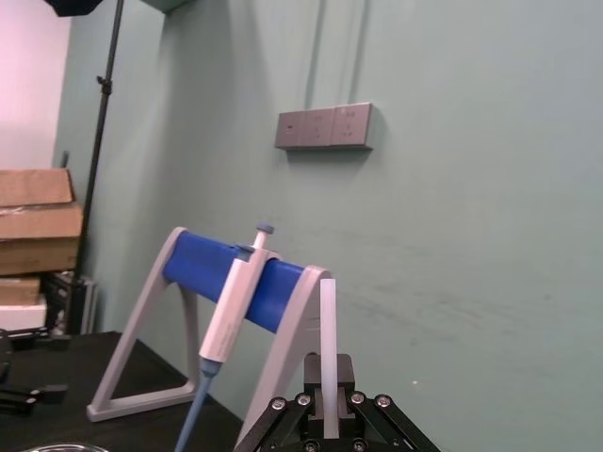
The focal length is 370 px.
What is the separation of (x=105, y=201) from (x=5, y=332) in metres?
1.388

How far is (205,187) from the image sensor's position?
114.0cm

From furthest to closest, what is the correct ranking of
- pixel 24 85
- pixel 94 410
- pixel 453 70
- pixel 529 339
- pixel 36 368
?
1. pixel 24 85
2. pixel 453 70
3. pixel 36 368
4. pixel 529 339
5. pixel 94 410

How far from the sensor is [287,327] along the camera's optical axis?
33.0cm

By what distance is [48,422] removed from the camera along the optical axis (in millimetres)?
469

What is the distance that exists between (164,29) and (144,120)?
13.96 inches

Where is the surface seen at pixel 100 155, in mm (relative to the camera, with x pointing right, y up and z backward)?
(-956, 356, -1718)

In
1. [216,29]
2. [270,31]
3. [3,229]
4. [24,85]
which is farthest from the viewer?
[24,85]

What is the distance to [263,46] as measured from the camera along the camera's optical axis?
3.364 ft

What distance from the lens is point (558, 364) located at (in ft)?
1.731

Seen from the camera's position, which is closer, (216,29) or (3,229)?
(216,29)

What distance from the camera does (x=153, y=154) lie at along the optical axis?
138.7cm

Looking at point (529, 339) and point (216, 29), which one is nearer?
point (529, 339)

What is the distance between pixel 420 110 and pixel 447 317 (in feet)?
1.267

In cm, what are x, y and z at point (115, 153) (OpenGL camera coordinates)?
(-82.8, 34.1, -160.8)

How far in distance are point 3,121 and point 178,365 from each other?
189.5 centimetres

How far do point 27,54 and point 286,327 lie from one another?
2.620 metres

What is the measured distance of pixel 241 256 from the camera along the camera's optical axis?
37.1cm

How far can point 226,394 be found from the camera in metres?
0.987

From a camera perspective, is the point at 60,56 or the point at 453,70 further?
the point at 60,56

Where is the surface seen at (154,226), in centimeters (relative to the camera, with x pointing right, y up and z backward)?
(-54.4, 2.0, -133.2)

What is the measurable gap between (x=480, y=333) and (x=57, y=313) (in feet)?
5.263

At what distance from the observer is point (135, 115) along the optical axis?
4.976ft
